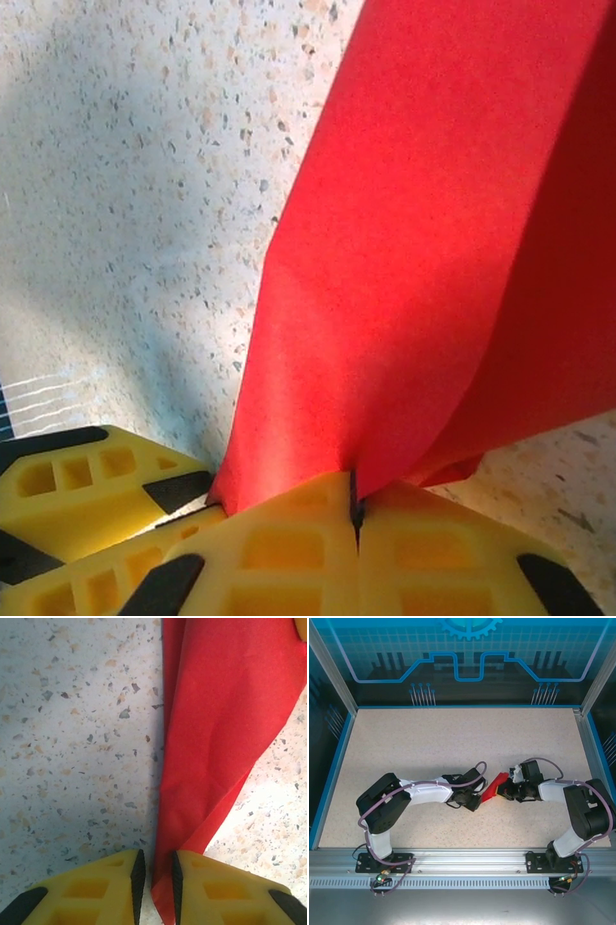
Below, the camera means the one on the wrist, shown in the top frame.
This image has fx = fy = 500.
The side offset from the fingertips to the paper at pixel (453, 231) works out to 13 millimetres right.
